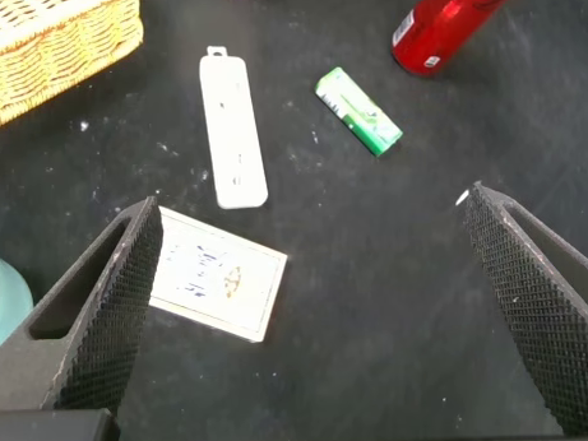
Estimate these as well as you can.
Which of the two, the point at (49, 422) or the point at (535, 59), is further from the camera?

It would be the point at (535, 59).

Which of the two, the point at (226, 55) or the card box seen at (216, 273), is further from the camera?

It would be the point at (226, 55).

Which of the two, the point at (365, 379) or the point at (519, 111), is further from the camera?

It would be the point at (519, 111).

Which of the two, the point at (361, 86) or the point at (172, 190), is further from the camera?

It would be the point at (361, 86).

Now find how far the card box seen at (216, 273) is from the point at (49, 422).

Somewhere around 21.2 centimeters.

